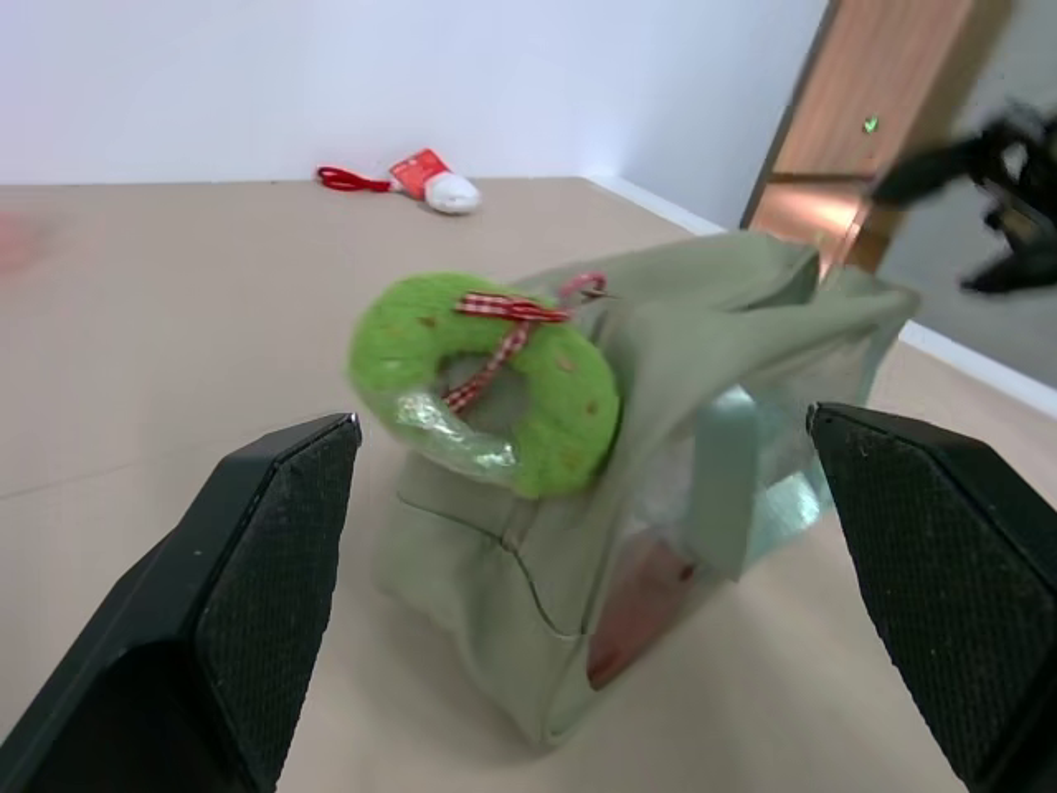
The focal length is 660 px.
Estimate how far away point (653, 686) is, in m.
0.27
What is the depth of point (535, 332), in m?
0.19
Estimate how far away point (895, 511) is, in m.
0.08
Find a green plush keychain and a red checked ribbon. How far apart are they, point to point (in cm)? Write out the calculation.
Green plush keychain: pixel (435, 318), depth ≈ 18.8 cm
Red checked ribbon: pixel (479, 304), depth ≈ 18.8 cm
Difference in the image plane ≈ 1.3 cm
Depth difference = 18.8 − 18.8 = 0.0 cm
Distance = √(difference in the image plane² + depth difference²) = √(1.3² + 0.0²) = 1.3 cm
